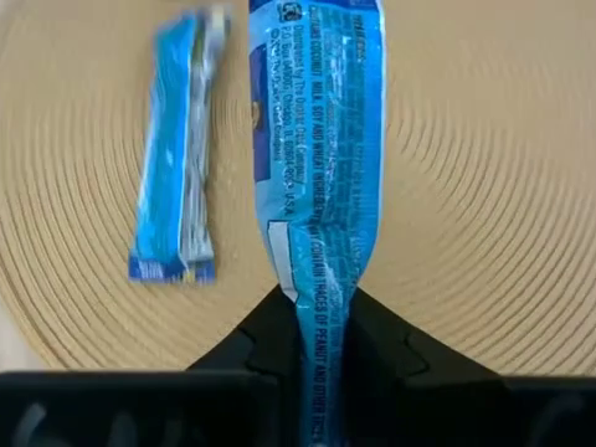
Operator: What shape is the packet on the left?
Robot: It is long, narrow and roughly rectangular.
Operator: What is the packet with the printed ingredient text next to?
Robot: It is next to another blue and silver packet, which lies to its left.
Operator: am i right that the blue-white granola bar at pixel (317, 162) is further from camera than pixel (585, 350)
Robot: no
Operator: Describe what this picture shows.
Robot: A black gripper holds a blue snack wrapper covered in small print above a tan surface with curved ridges, where a second blue and silver packet lies.
